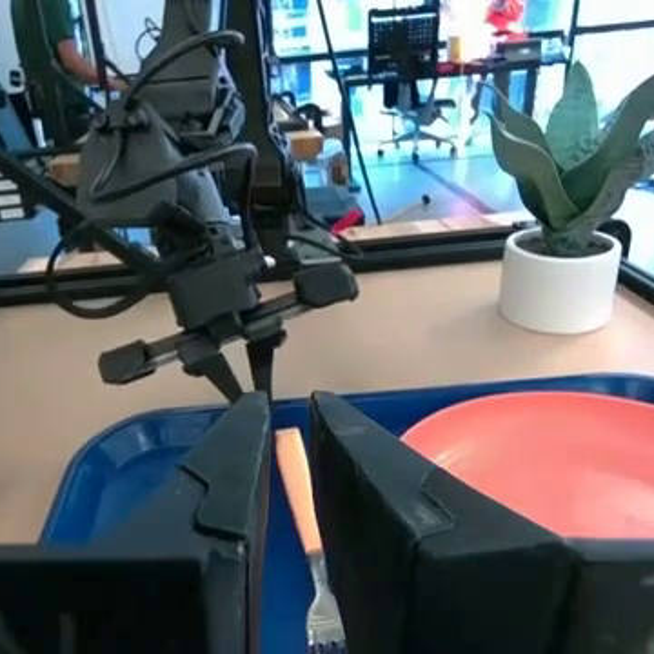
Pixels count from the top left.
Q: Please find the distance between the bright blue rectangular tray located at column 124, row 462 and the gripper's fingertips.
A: ~34.2 centimeters.
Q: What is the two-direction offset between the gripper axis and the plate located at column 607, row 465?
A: Right 21.8 centimeters, down 15.9 centimeters.
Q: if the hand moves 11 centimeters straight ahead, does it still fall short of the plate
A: Yes.
